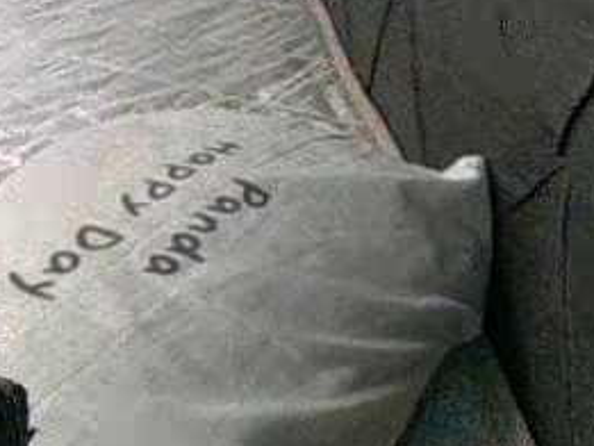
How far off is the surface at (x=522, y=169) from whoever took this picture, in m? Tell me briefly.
The estimated depth of the surface at (x=522, y=169) from the camera is 0.462 metres.
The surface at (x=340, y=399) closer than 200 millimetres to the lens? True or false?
False
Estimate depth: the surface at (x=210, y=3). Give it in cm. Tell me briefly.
Along the camera's viewing axis, the surface at (x=210, y=3) is 106.8 centimetres out.
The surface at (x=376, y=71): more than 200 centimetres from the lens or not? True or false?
False
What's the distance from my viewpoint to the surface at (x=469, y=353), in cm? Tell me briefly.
Measured from the camera, the surface at (x=469, y=353) is 54.9 centimetres away.
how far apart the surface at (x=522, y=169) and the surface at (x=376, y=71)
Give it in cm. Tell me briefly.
The real-world distance between the surface at (x=522, y=169) and the surface at (x=376, y=71) is approximately 33.9 centimetres.
